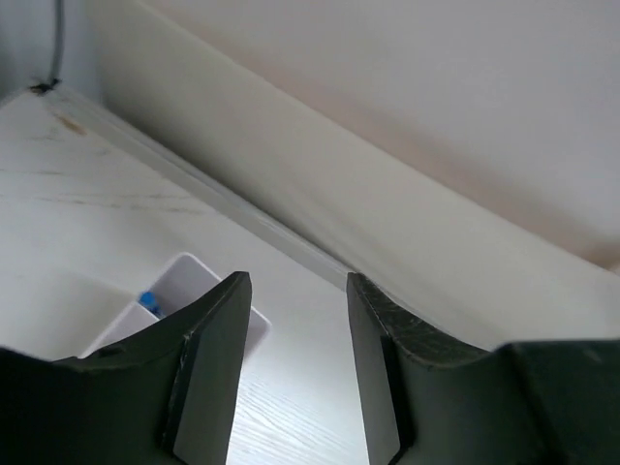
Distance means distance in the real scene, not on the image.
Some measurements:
How far is the point at (564, 408) to the point at (418, 17)? Answer: 326 mm
how far away is the point at (564, 408) from the camera in this shot Answer: 31 mm
The point at (418, 17) is how far from the camera? Answer: 292 mm
please estimate depth for the point at (591, 276) Answer: 408 mm
Distance of the point at (436, 436) relative to the point at (332, 250)? Answer: 493 mm
Give the depth of the point at (436, 436) relative to the camera. Answer: 55 mm
Can you tell me whether the point at (103, 424) or the point at (332, 250) is closer to the camera? Answer: the point at (103, 424)
